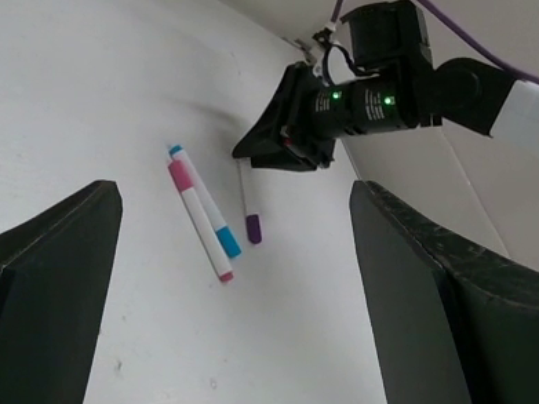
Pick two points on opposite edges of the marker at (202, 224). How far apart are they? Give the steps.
Actual size ≈ 12.2 cm
Edges: (173, 160), (228, 281)
Size in pixels = √((228 − 173)² + (281 − 160)²) = 133 px
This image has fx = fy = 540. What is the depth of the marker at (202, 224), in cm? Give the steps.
Depth = focal length × actual size ÷ size in pixels = 540 × 12.2 ÷ 133 = 49.5 cm
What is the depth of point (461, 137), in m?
0.88
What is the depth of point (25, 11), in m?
0.47
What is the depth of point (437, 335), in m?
0.08
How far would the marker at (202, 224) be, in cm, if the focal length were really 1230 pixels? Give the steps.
Depth = focal length × actual size ÷ size in pixels = 1230 × 12.2 ÷ 133 = 112.8 cm
